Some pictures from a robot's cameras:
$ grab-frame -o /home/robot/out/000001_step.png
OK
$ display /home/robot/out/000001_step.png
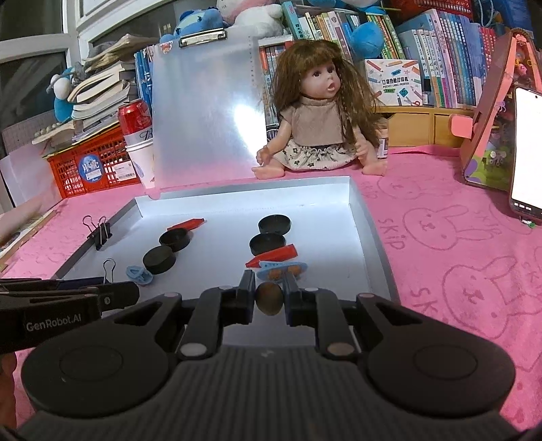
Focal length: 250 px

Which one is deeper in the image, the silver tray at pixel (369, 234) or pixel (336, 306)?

the silver tray at pixel (369, 234)

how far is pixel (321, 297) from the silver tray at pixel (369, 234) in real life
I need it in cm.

12.6 cm

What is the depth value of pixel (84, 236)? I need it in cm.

33.2 cm

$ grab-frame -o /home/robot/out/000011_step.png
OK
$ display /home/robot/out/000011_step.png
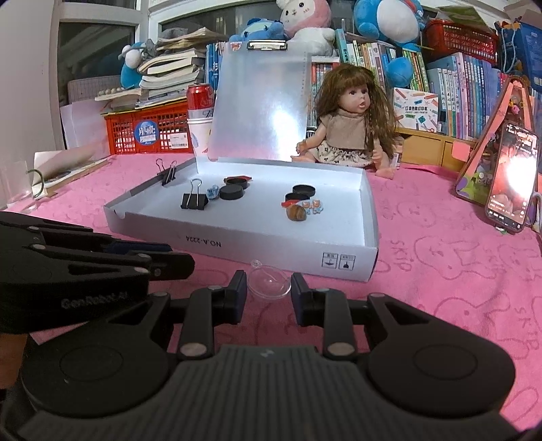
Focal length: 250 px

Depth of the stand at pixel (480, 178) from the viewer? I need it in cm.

32.7 cm

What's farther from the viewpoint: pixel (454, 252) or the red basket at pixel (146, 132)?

the red basket at pixel (146, 132)

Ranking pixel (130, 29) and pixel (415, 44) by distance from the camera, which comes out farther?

pixel (130, 29)

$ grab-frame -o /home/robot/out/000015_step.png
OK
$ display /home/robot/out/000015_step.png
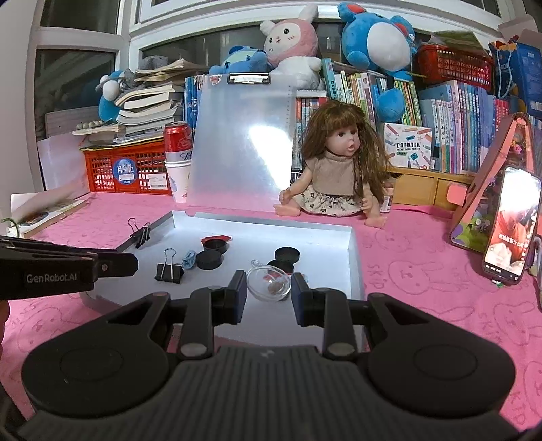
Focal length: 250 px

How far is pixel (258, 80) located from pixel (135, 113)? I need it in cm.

33.4 cm

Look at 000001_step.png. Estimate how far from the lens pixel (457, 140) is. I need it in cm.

39.6 cm

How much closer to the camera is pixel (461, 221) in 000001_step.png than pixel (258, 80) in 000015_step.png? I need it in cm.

29.2 cm

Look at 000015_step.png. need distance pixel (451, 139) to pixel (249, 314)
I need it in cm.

56.4 cm

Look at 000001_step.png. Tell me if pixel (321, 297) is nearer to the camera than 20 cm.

yes

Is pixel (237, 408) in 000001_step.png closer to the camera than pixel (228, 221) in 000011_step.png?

yes

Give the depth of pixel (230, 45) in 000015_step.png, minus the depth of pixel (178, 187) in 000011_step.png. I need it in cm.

29.6 cm

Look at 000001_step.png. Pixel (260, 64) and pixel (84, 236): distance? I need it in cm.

43.6 cm

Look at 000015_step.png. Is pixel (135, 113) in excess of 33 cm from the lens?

yes

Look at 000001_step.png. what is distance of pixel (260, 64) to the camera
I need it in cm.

41.6 cm

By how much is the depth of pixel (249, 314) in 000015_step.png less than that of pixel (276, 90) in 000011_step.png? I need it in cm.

29.9 cm

